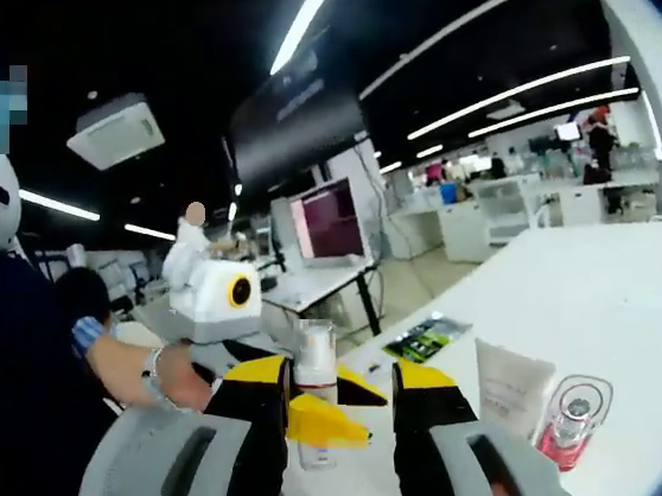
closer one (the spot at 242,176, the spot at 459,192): the spot at 242,176
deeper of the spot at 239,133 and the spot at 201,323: the spot at 239,133
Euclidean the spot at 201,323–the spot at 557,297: 0.61 meters
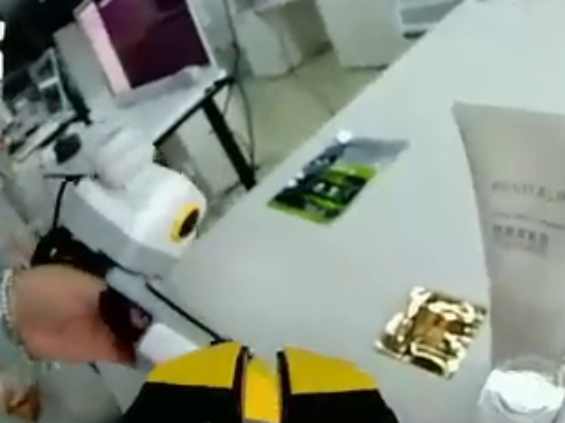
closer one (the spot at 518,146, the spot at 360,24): the spot at 518,146
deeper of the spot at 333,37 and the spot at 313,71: the spot at 313,71
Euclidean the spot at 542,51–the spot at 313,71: 3.15 meters
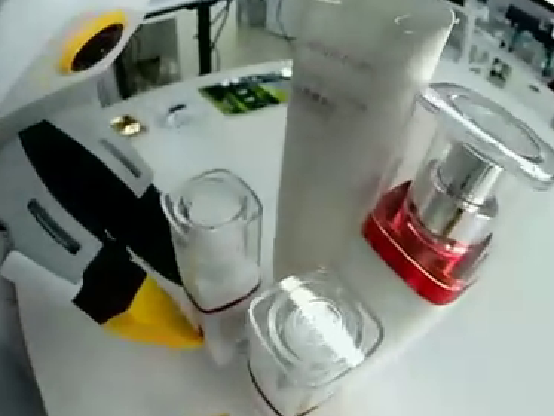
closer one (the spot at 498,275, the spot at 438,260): the spot at 438,260
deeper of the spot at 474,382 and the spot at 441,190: the spot at 474,382
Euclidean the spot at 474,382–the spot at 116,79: 1.79 meters
